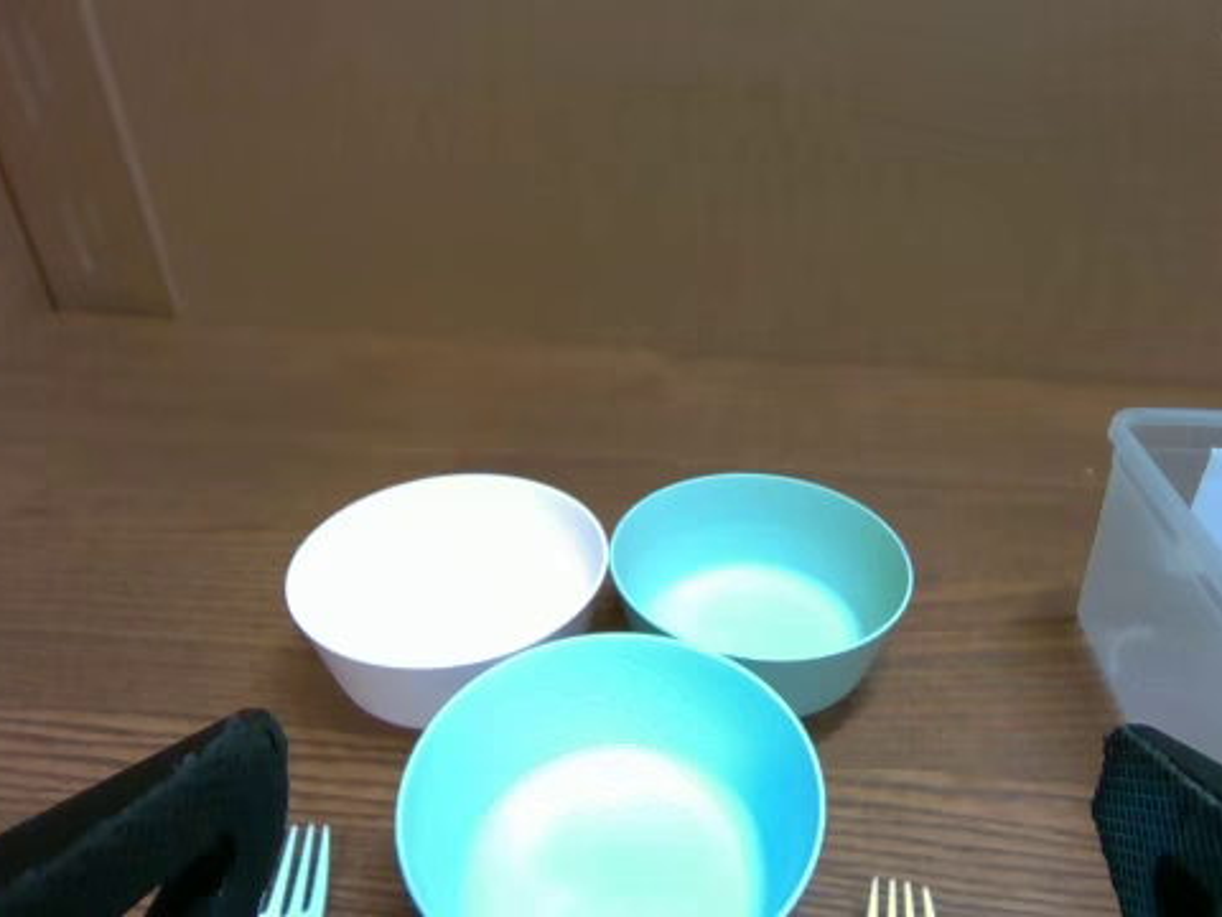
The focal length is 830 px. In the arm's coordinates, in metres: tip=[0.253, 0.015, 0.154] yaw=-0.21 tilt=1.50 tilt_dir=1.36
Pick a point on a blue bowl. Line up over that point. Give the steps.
Blue bowl: at (609, 793)
Where the gripper would land: below the picture
Gap right in the picture ≈ -0.020 m
Gap up in the picture ≈ 0.119 m
Picture right, in the arm's axes = (cos(yaw), sin(yaw)) = (cos(-0.21), sin(-0.21)) = (0.978, -0.208)
Picture up, in the arm's axes = (-sin(yaw), cos(yaw)) = (0.208, 0.978)
Move = gap right × picture right + gap up × picture up = -0.020 × (0.978, -0.208) + 0.119 × (0.208, 0.978) = (0.005, 0.121) m
New position = tip + move = (0.253, 0.015) + (0.005, 0.121) = (0.258, 0.136) m
Length of the move = √(0.005² + 0.121²) = 0.121 m
Lined up before the move (within 0.02 m)? 0.121 ≥ 0.02, so no
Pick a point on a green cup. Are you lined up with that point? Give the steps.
Green cup: at (762, 569)
Where the gripper would land: below the picture
Gap right in the picture ≈ 0.039 m
Gap up in the picture ≈ 0.244 m
Picture right, in the arm's axes = (cos(yaw), sin(yaw)) = (cos(-0.21), sin(-0.21)) = (0.978, -0.208)
Picture up, in the arm's axes = (-sin(yaw), cos(yaw)) = (0.208, 0.978)
Move = gap right × picture right + gap up × picture up = 0.039 × (0.978, -0.208) + 0.244 × (0.208, 0.978) = (0.089, 0.231) m
New position = tip + move = (0.253, 0.015) + (0.089, 0.231) = (0.342, 0.246) m
Length of the move = √(0.089² + 0.231²) = 0.248 m
Lined up (within 0.02 m)? 0.248 ≥ 0.02, so no
